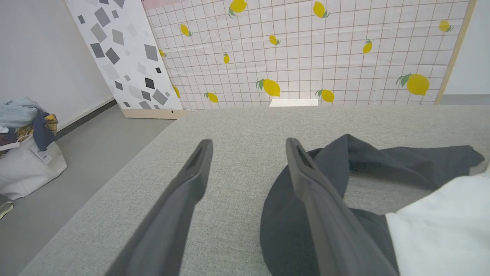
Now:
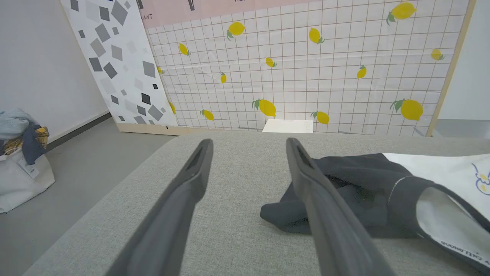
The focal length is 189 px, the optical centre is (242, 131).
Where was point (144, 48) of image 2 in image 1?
[145, 31]
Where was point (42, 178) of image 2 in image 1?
[55, 164]
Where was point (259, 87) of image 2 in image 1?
[263, 67]
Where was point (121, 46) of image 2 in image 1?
[122, 29]
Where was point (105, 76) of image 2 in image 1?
[108, 62]
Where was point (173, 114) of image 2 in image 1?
[177, 98]
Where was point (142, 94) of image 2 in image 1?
[146, 79]
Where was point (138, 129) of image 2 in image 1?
[144, 115]
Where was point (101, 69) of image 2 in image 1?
[103, 54]
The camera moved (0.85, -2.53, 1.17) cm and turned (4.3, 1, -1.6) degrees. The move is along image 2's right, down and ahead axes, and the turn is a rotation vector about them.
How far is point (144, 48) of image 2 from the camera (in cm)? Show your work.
Match in image 1: (145, 31)
Lens distortion: small
Without the rotation = (145, 31) rotated by (-4.3, -1, 1.6) degrees = (147, 45)
Disparity in x = 147 - 144 = 3 px, too small to triangulate
Depth ≈ 100.8 cm
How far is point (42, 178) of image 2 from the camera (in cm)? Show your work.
Match in image 1: (55, 164)
Lens distortion: too large to triangulate
Depth ≈ 95.9 cm
